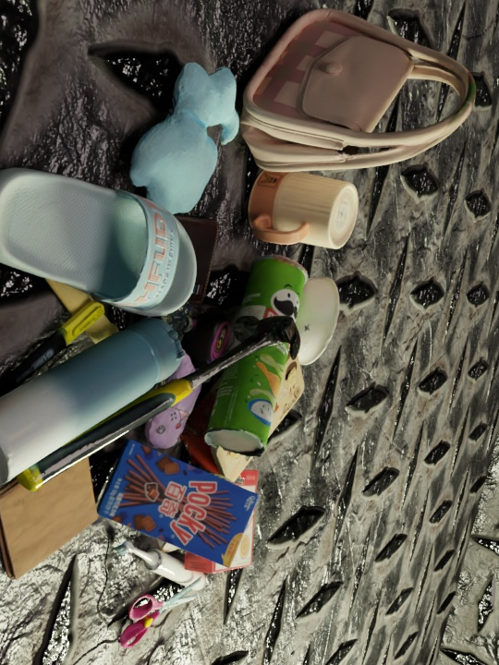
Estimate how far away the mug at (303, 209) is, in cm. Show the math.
Edge pixels: (248, 209), (358, 209)
Real span parallel to the image plane ~ 12.9 cm
Span in pixels = 358 - 248 = 110 px
Focal length ~ 850 px
Depth = focal length * real span / span in pixels = 850 * 12.9 / 110 = 99.7 cm
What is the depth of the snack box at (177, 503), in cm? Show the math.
Edge pixels: (109, 476), (251, 534)
Real span parallel to the image plane ~ 16.4 cm
Span in pixels = sqrt((251 - 109)**2 + (534 - 476)**2) = 153 px
Depth = focal length * real span / span in pixels = 850 * 16.4 / 153 = 91.1 cm
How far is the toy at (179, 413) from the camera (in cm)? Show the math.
Edge pixels: (194, 366), (152, 446)
Real span parallel to the image plane ~ 10.0 cm
Span in pixels = sqrt((194 - 152)**2 + (446 - 366)**2) = 90 px
Depth = focal length * real span / span in pixels = 850 * 10.0 / 90 = 94.4 cm
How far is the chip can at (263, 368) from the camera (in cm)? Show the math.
Edge pixels: (280, 256), (232, 453)
Real span parallel to the image plane ~ 23.4 cm
Span in pixels = sqrt((280 - 232)**2 + (453 - 256)**2) = 203 px
Depth = focal length * real span / span in pixels = 850 * 23.4 / 203 = 98.0 cm
